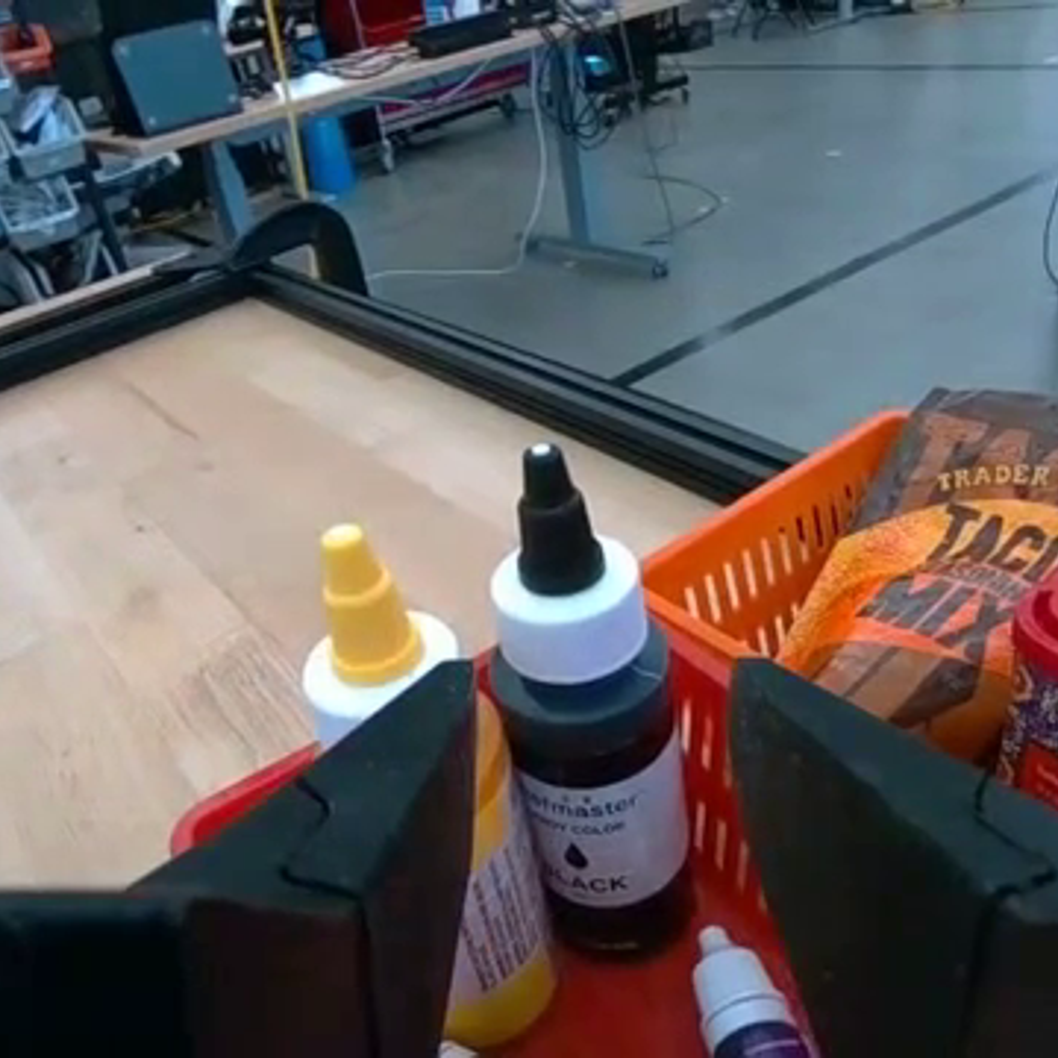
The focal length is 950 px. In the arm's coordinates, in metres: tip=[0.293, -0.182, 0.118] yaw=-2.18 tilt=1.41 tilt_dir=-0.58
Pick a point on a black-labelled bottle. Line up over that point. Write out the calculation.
Black-labelled bottle: pixel (580, 721)
Going straight down, the gripper lands: below the image
Offset right in the image ≈ -0.005 m
Offset up in the image ≈ 0.042 m
Image right, in the arm's axes = (cos(yaw), sin(yaw)) = (cos(-2.18), sin(-2.18)) = (-0.572, -0.820)
Image up, in the arm's axes = (-sin(yaw), cos(yaw)) = (0.820, -0.572)
Move = offset right × image right + offset up × image up = -0.005 × (-0.572, -0.820) + 0.042 × (0.820, -0.572) = (0.037, -0.020) m
New position = tip + move = (0.293, -0.182) + (0.037, -0.020) = (0.330, -0.202) m
Length of the move = √(0.037² + (-0.020)²) = 0.042 m
Lined up already (within 0.02 m)? 0.042 ≥ 0.02, so no
